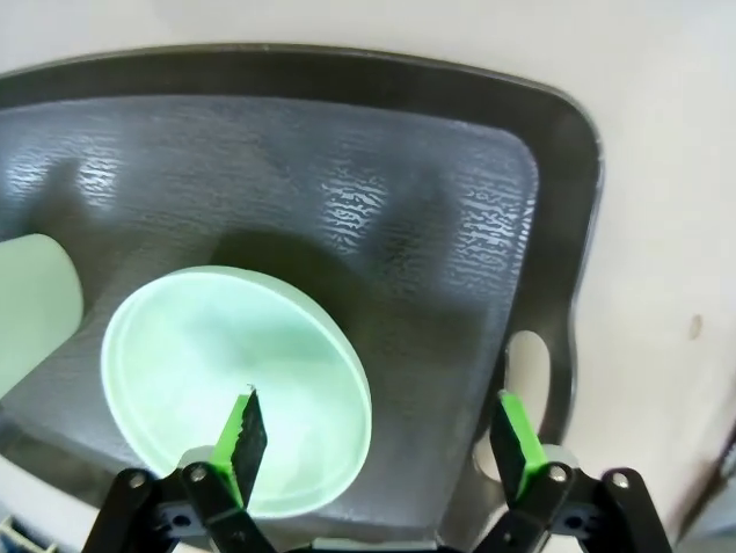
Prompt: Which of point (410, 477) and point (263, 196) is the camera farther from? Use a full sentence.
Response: Of point (410, 477) and point (263, 196), the one with the larger depth is point (410, 477).

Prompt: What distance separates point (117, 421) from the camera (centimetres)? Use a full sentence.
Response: The image puts point (117, 421) at a depth of 15.4 cm.

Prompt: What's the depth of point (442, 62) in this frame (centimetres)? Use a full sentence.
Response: The depth of point (442, 62) is 13.6 cm.

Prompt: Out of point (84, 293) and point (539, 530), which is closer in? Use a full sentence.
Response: Comparing point (84, 293) with point (539, 530), the nearer to the camera is point (539, 530).

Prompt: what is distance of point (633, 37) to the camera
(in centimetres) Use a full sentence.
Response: The estimated depth of point (633, 37) from the camera is 14.6 cm.

